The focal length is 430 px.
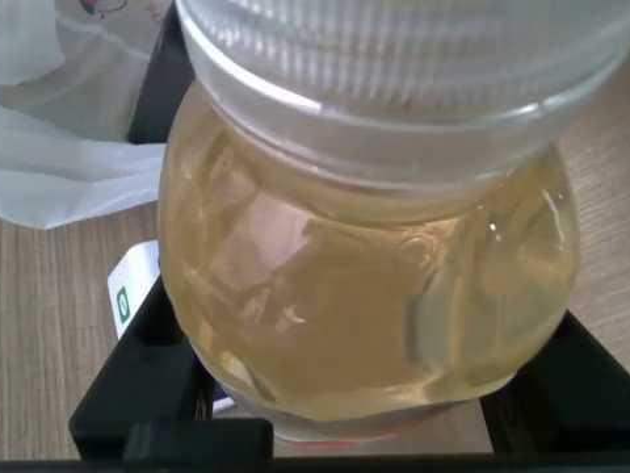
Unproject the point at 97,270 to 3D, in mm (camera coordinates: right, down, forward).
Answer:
(-133, 20, 256)

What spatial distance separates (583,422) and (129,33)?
394 millimetres

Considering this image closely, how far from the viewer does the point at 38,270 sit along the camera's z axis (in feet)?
0.78

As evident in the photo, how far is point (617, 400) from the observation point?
7.1cm

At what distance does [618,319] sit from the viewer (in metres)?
0.37

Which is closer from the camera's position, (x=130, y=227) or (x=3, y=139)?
(x=3, y=139)

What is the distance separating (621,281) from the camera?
364mm

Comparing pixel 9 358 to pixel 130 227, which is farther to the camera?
pixel 130 227

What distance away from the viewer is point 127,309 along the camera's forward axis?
8.82 inches

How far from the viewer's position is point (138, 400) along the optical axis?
6.7 cm

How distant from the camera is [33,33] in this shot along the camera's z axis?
283 millimetres

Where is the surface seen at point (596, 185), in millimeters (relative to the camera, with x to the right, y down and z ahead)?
(236, -43, 371)

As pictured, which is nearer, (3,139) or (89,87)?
(3,139)

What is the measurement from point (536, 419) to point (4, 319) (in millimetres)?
248

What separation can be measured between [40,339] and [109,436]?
200mm

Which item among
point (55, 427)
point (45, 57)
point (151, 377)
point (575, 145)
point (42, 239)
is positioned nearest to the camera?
point (151, 377)

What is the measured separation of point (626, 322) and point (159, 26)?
46.5cm

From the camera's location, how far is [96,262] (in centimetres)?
25.8

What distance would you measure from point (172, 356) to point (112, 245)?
21.9 cm

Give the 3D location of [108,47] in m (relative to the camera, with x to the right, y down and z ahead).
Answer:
(-0.164, -0.149, 0.331)

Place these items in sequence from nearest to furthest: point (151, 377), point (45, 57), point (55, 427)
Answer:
point (151, 377) < point (55, 427) < point (45, 57)

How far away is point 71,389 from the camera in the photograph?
221 mm
